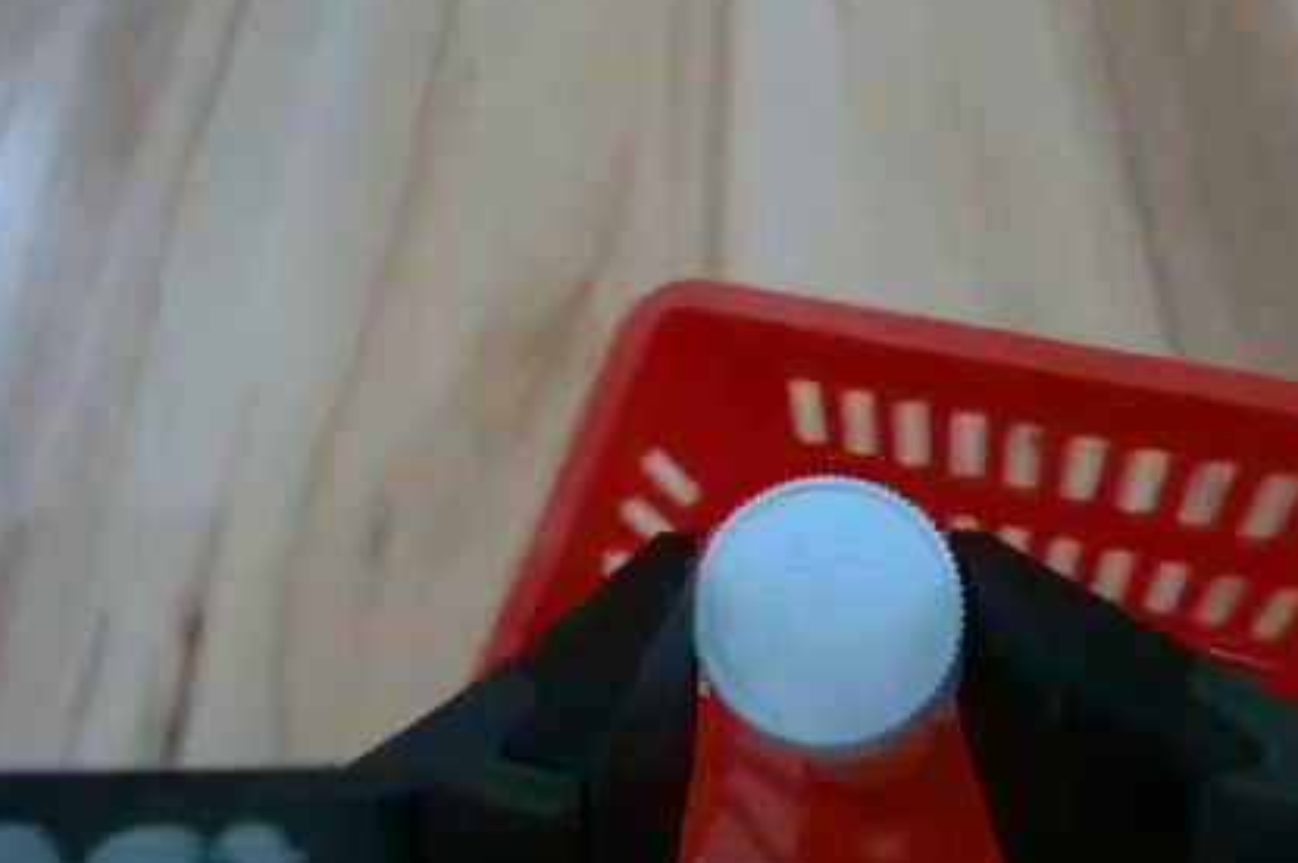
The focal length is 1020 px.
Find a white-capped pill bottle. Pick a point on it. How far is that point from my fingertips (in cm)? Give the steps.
Where the fingertips would meet: at (837, 583), depth ≈ 11.0 cm
White-capped pill bottle: at (827, 608), depth ≈ 9.6 cm
Forward = object depth - fingertip depth = 9.6 - 11.0 = -1.4 cm
Right of the fingertips ≈ -0.2 cm
Down from the fingertips ≈ 0.0 cm
Total distance = √(forward² + right² + down²) = √((-1.4)² + (-0.2)² + 0.0²) = 1.4 cm
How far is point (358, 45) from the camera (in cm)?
25.1
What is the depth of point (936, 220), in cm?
19.1
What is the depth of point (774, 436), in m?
0.14
